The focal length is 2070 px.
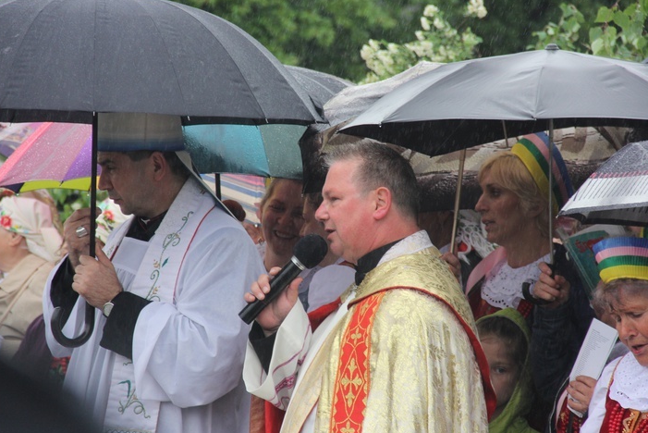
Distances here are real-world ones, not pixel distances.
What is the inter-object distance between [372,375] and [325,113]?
9.94ft

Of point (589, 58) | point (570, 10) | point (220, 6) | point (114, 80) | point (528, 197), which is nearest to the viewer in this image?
point (114, 80)

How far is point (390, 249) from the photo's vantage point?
7524mm

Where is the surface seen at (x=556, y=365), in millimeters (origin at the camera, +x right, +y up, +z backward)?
(1011, -650, -9042)

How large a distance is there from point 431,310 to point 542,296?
1973mm

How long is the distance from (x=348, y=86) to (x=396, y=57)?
10.3m

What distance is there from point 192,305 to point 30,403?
536 centimetres

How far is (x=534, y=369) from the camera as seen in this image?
9.18m

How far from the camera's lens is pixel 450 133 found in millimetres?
9843

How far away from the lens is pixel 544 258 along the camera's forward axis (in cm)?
1008

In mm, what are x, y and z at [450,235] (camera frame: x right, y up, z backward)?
(740, -111, -12118)

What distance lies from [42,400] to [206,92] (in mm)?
4480

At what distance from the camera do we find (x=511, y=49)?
3156 cm

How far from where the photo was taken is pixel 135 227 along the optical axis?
924 centimetres

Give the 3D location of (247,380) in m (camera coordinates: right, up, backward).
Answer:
(-0.28, -0.60, -7.56)

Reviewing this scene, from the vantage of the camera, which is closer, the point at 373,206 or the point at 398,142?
the point at 373,206

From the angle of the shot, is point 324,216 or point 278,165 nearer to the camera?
point 324,216

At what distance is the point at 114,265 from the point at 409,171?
1.68m

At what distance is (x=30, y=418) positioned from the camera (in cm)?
294

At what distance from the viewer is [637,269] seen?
25.7 ft

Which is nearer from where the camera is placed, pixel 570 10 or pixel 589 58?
pixel 589 58

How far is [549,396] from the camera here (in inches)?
363

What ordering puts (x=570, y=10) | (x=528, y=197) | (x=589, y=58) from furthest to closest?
(x=570, y=10) → (x=528, y=197) → (x=589, y=58)
